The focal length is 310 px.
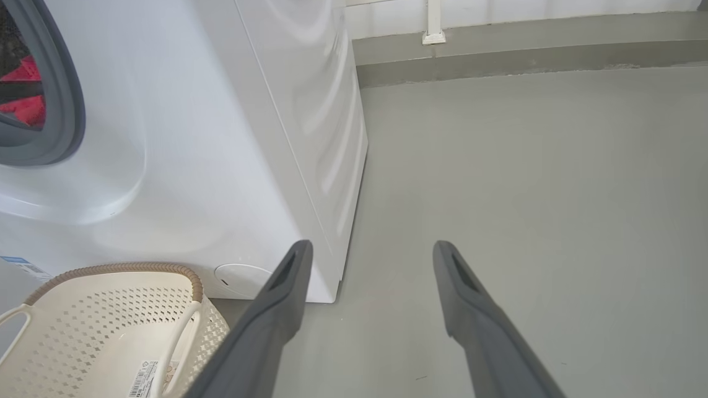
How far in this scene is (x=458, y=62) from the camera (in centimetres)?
84.3

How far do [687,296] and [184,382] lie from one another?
2.028 ft

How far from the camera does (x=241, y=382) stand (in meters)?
0.06

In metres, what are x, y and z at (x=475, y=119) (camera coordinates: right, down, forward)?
(0.297, -0.194, 0.731)

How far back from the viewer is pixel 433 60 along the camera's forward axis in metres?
0.85

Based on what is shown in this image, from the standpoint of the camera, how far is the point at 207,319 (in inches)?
14.83

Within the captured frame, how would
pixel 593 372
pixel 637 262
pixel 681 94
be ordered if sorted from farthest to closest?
pixel 681 94, pixel 637 262, pixel 593 372

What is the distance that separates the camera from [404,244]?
515mm

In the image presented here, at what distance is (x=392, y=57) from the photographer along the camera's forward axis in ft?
2.90

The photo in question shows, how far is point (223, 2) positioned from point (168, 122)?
9.9 cm

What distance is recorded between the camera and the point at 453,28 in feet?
3.18

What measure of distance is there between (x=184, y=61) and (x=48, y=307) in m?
0.47

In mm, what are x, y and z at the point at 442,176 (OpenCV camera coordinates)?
(181, -46, 616)

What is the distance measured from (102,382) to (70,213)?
0.878 feet

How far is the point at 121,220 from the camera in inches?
14.04

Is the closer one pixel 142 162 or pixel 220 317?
pixel 142 162

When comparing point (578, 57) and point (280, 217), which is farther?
point (578, 57)
